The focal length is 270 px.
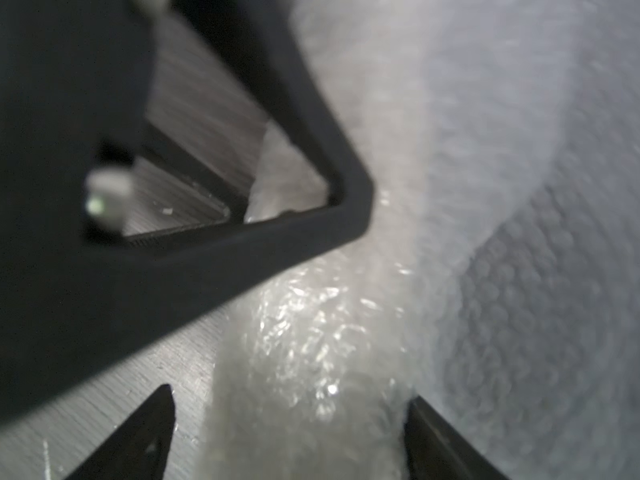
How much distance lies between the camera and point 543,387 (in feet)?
0.42

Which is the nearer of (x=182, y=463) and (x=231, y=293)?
(x=231, y=293)

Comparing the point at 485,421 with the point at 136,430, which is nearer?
the point at 136,430

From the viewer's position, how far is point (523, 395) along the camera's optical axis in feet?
0.42

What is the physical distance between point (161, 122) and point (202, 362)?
12.2 centimetres

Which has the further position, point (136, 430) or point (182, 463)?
point (182, 463)

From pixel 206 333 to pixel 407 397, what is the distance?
0.09 meters

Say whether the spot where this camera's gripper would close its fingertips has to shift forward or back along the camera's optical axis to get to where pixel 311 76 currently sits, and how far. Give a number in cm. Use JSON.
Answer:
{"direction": "back", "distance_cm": 4.2}

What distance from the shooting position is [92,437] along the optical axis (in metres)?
0.12

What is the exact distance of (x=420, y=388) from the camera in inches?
4.75

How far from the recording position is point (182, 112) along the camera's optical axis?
14.1 centimetres

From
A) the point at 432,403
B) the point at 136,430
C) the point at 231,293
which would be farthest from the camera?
the point at 432,403

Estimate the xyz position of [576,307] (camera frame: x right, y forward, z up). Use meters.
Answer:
(0.107, 0.126, -0.027)

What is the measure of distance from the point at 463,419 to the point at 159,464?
0.12 metres

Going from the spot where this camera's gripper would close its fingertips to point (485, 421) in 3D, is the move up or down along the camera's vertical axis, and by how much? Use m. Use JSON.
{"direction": "down", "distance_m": 0.022}

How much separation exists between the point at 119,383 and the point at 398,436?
0.435 ft

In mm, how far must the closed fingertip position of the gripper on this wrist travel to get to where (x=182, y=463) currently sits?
82

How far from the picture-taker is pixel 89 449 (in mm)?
122

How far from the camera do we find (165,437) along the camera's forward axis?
0.08 metres

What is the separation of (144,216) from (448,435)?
153 millimetres

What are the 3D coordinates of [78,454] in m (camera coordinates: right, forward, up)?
(-0.123, 0.122, -0.102)

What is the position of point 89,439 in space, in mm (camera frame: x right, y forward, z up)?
(-117, 123, -95)

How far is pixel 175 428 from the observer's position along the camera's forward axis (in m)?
0.12

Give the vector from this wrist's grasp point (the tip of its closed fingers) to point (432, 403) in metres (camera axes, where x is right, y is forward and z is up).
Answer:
(0.058, 0.027, -0.014)

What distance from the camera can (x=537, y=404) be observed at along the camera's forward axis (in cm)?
12.7

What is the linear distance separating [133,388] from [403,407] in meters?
0.13

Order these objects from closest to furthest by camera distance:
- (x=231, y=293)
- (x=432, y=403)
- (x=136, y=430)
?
(x=231, y=293)
(x=136, y=430)
(x=432, y=403)
